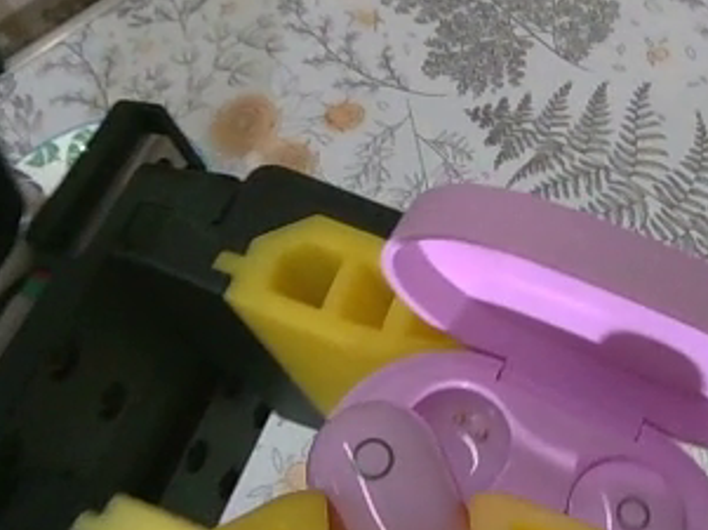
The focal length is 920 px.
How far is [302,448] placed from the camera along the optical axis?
397 mm

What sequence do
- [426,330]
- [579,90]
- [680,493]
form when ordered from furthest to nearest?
[579,90] → [426,330] → [680,493]

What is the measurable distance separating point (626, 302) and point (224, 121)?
1.370 feet

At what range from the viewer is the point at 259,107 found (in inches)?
19.49

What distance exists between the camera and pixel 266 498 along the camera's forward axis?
1.283 ft

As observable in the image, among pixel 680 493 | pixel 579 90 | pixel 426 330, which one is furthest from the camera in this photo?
pixel 579 90

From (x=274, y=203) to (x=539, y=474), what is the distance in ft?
0.196

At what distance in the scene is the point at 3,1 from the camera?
616mm

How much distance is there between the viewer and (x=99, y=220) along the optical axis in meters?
0.160

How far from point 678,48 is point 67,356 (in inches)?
15.06

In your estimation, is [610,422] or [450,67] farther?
[450,67]

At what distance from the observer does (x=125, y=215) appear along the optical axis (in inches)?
6.09

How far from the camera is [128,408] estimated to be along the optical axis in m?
0.163

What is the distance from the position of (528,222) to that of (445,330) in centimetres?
3.5

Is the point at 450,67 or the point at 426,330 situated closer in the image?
the point at 426,330

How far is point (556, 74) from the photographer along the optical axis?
1.496 ft

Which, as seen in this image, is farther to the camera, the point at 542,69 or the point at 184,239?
the point at 542,69

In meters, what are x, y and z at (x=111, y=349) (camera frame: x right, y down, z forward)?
(-0.040, 0.014, 0.157)

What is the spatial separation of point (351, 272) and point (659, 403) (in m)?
0.050

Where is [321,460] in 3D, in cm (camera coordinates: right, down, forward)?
(-0.3, 1.9, 9.4)

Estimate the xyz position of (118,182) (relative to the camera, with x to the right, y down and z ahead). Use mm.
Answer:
(-42, -15, 165)

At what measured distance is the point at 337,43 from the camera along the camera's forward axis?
505 mm

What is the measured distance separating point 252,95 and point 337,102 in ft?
0.166
